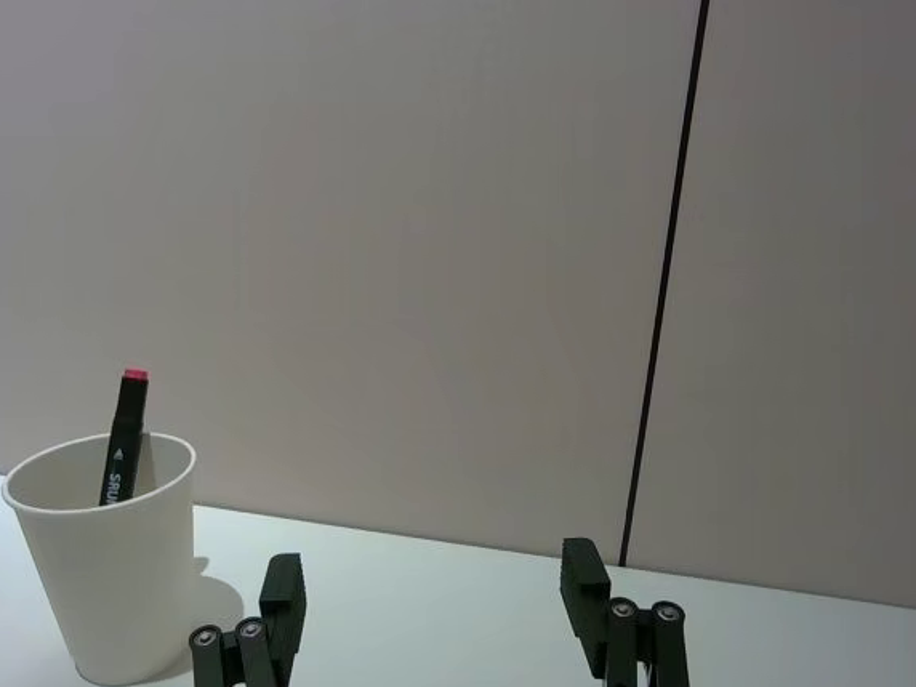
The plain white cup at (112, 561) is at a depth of 29.7 cm.
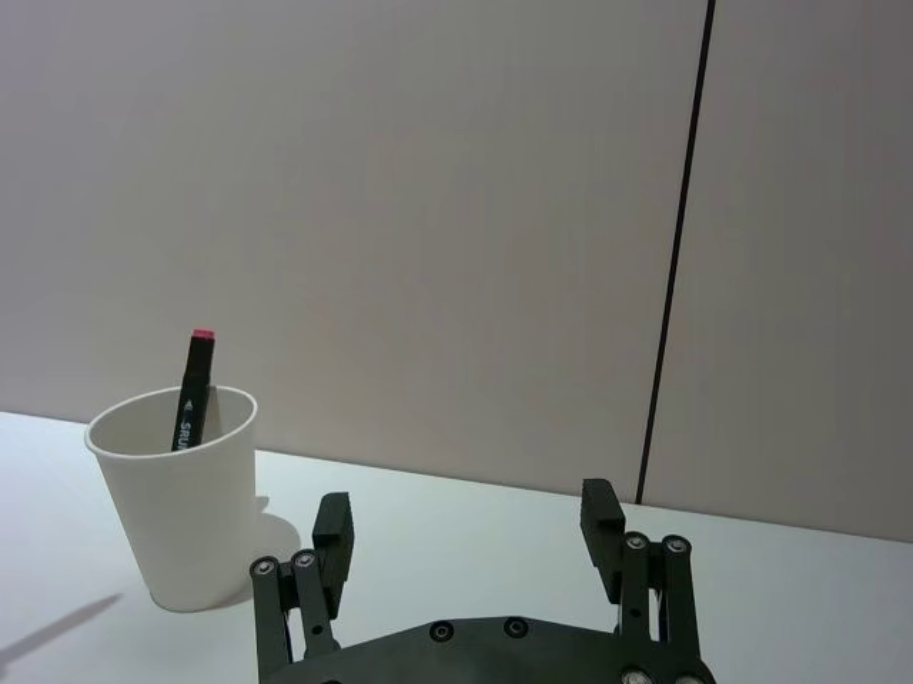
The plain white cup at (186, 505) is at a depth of 29.9 cm.
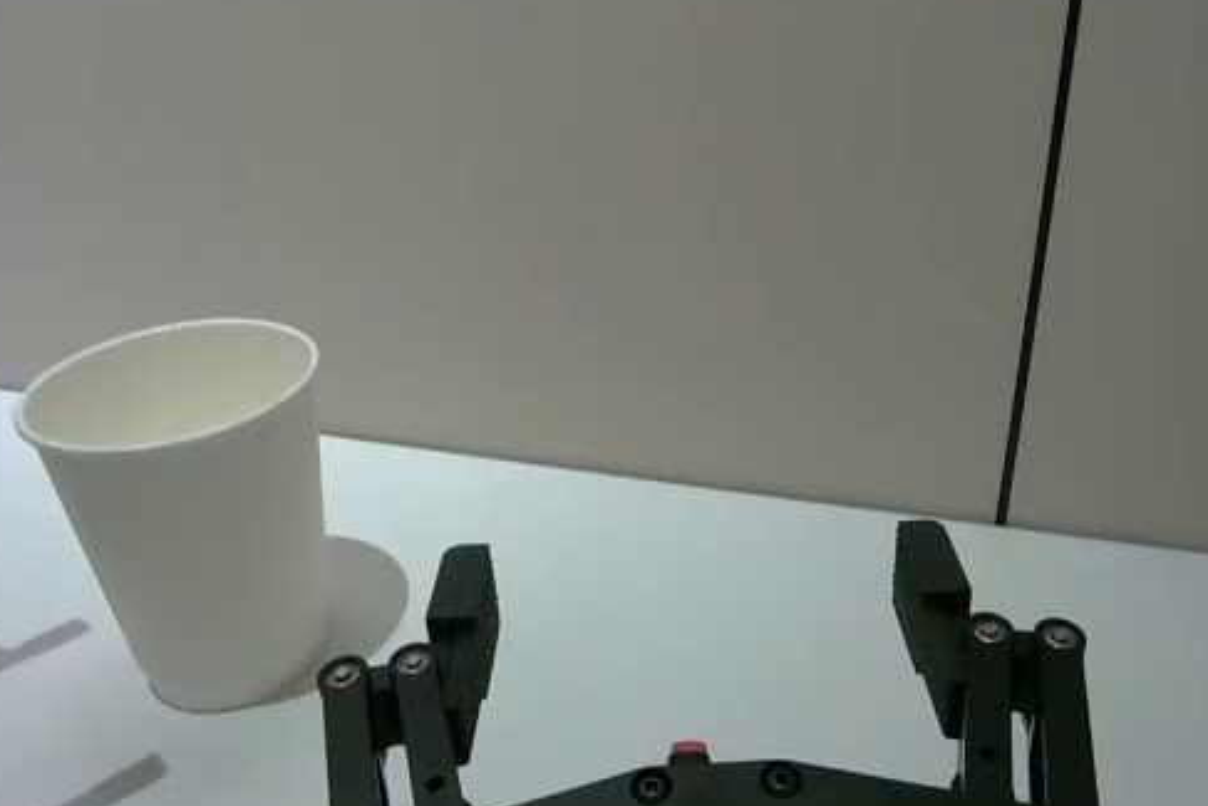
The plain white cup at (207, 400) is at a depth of 34.9 cm.
